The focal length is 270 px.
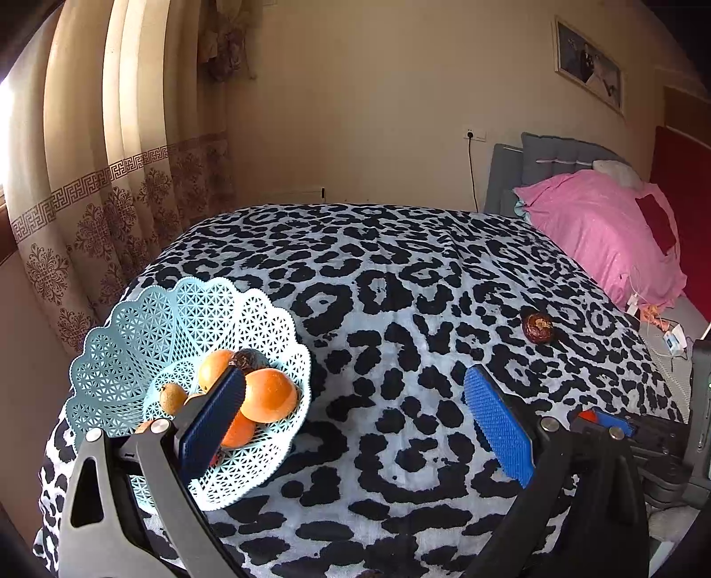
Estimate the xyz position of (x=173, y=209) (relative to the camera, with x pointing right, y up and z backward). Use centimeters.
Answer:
(-70.9, 32.4, -87.7)

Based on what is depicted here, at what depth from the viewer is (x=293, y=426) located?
0.516ft

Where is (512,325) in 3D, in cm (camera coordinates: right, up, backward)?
(19.4, -4.1, -29.0)

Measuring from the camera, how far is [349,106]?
134.0 cm

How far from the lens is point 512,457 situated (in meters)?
0.063

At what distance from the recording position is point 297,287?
329 mm

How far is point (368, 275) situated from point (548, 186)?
65.15 inches

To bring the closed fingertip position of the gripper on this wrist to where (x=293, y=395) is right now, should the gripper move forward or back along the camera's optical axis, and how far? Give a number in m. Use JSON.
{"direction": "forward", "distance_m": 0.040}

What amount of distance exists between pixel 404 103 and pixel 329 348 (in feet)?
5.381

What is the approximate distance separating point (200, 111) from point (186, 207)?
1.883 ft

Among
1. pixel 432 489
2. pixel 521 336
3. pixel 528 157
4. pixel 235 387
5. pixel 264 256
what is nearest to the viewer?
pixel 235 387

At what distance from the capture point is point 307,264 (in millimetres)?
363

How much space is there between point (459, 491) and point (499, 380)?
12.0cm

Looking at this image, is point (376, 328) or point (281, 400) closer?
point (281, 400)

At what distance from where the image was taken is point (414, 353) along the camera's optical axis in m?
0.260

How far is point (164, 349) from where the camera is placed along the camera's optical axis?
0.225 meters

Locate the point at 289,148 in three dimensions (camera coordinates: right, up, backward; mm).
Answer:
(-382, 862, -1455)

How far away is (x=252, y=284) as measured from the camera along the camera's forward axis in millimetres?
328

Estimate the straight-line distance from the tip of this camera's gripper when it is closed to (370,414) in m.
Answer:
0.102

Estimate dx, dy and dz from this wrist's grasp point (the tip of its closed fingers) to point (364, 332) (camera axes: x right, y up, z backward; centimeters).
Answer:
(1.2, -0.7, -14.9)

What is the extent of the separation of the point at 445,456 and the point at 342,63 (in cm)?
176.9

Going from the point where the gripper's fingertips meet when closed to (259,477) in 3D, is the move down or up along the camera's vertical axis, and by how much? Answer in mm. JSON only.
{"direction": "down", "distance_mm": 73}

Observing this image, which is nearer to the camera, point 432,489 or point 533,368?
point 432,489

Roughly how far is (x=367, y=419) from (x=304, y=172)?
5.310ft

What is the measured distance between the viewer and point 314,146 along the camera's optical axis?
57.82 inches

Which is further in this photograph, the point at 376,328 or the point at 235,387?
the point at 376,328

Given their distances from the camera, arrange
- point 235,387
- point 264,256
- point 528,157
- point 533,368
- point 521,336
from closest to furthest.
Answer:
point 235,387
point 533,368
point 521,336
point 264,256
point 528,157
